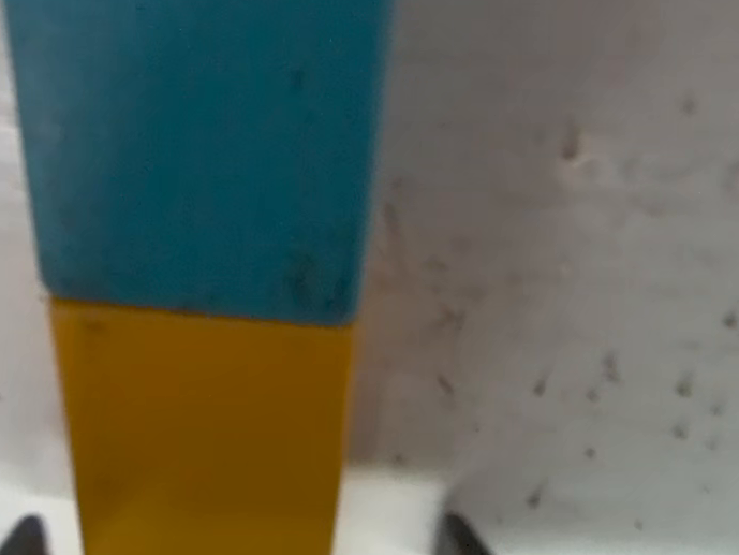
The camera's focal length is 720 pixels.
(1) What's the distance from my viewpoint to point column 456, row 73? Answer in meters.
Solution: around 0.069 m
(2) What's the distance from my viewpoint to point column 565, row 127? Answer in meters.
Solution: around 0.073 m
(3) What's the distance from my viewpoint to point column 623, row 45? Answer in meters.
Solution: around 0.068 m
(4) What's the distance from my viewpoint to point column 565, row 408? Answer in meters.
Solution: around 0.095 m
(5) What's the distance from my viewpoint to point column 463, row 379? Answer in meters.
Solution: around 0.092 m
